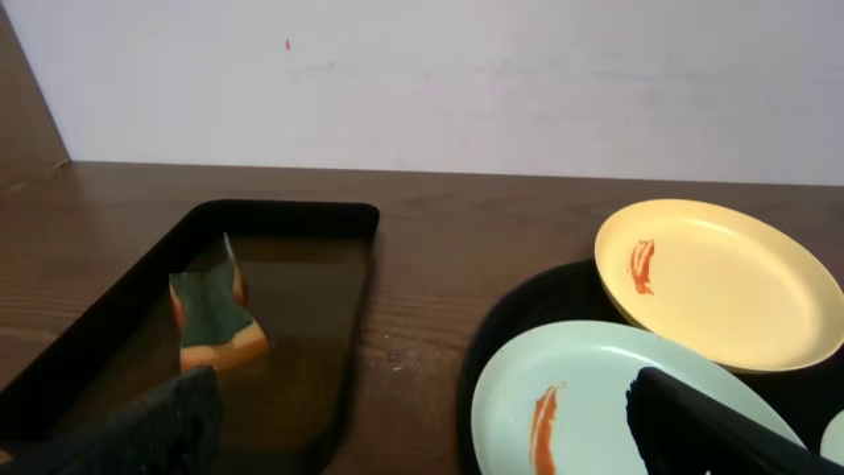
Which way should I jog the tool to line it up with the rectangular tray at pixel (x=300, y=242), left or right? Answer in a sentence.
Measured against the claw, the rectangular tray at pixel (x=300, y=242) lies left.
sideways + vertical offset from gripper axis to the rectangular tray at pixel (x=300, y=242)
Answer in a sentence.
The alignment correction needed for the rectangular tray at pixel (x=300, y=242) in gripper coordinates is 129 millimeters left and 125 millimeters down.
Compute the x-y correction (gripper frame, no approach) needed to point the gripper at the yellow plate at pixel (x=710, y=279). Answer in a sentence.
To center the yellow plate at pixel (x=710, y=279) on the tool axis, the gripper moves 247 millimeters right and 122 millimeters down.
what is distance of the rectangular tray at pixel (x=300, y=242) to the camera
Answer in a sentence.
The distance between the lens and the rectangular tray at pixel (x=300, y=242) is 439 millimeters.
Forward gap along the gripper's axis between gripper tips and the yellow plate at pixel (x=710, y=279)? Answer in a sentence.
The along-axis distance from the fingertips to the yellow plate at pixel (x=710, y=279) works out to 246 millimeters.
